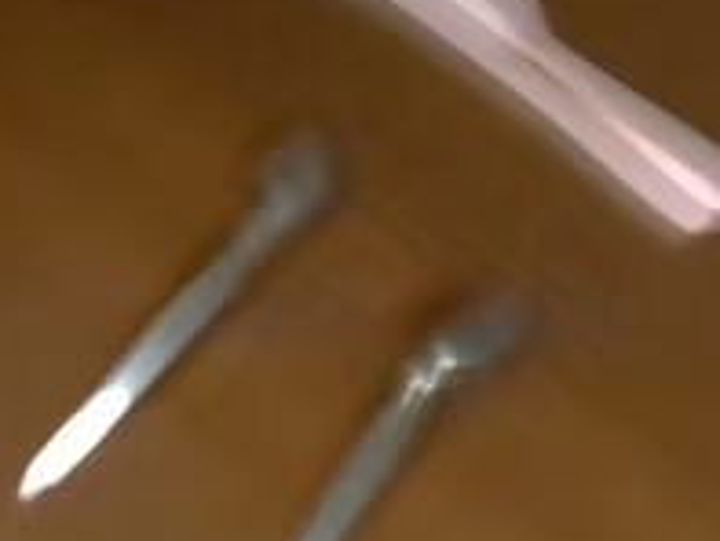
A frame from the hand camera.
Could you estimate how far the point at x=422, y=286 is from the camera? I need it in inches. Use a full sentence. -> The point at x=422, y=286 sits 16.0 in from the camera.
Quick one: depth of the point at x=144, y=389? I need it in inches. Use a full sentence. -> The depth of the point at x=144, y=389 is 15.4 in.
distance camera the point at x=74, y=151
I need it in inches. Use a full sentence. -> The depth of the point at x=74, y=151 is 16.3 in.
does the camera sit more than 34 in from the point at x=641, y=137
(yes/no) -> no
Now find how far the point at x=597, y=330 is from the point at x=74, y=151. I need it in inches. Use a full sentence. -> Measured point to point, the point at x=74, y=151 and the point at x=597, y=330 are 7.4 in apart.
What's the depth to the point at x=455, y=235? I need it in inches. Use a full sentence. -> The estimated depth of the point at x=455, y=235 from the camera is 16.2 in.
